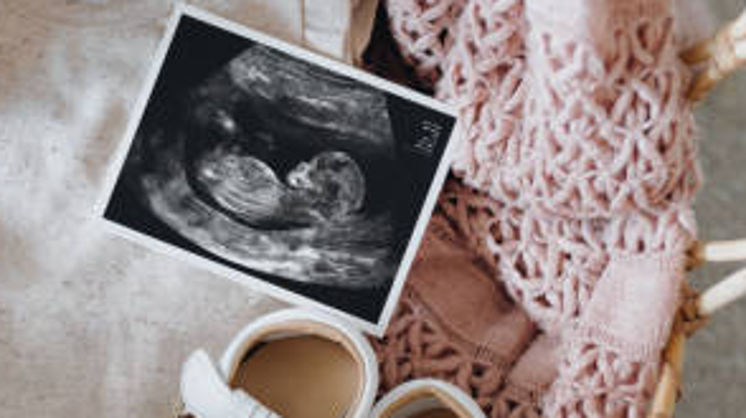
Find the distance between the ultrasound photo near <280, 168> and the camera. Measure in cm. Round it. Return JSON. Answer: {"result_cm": 62}
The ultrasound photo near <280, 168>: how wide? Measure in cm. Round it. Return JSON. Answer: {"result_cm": 12}
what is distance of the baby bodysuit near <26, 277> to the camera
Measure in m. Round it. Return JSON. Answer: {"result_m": 0.61}
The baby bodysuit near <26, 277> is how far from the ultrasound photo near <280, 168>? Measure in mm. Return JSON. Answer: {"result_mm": 105}
